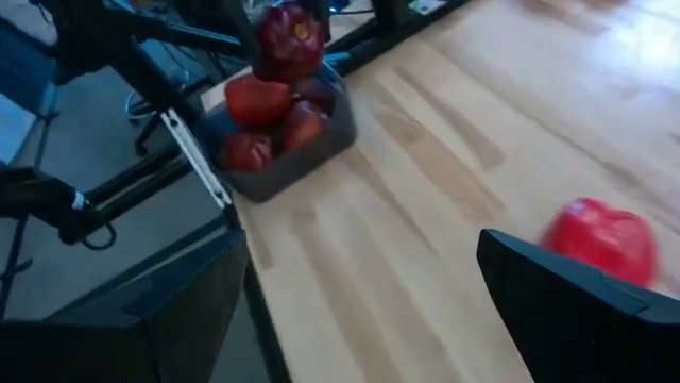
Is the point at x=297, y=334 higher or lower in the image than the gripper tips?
The point at x=297, y=334 is lower in the image.
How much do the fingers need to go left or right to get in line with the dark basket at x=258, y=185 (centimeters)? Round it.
Looks like 11 centimeters to the left.
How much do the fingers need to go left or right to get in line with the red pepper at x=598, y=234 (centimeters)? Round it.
Looks like 18 centimeters to the right.
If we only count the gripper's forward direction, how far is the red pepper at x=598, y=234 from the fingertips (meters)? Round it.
About 0.13 meters, forward only.
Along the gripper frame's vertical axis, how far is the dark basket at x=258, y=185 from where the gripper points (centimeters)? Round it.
Go 9 centimeters down.
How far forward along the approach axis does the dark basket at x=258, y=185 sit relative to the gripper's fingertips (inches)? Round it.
About 13 inches.
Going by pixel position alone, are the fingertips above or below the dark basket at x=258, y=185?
The fingertips appear below the dark basket at x=258, y=185 in the shot.
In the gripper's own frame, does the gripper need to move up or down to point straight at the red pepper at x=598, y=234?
Shift down.
